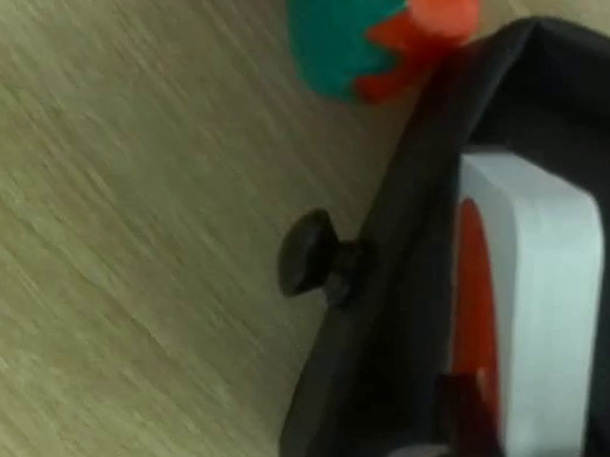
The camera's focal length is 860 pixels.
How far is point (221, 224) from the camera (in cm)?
24.9
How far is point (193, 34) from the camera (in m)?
0.237
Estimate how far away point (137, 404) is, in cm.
25.9
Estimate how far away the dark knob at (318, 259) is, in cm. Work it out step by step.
True span ≈ 2.2 cm
Edges: (313, 289), (327, 213)
Span in the image = √((327 - 313)² + (289 - 213)²) = 77 px
Depth = focal length · true span / span in the image = 860 · 2.2 / 77 = 24.6 cm
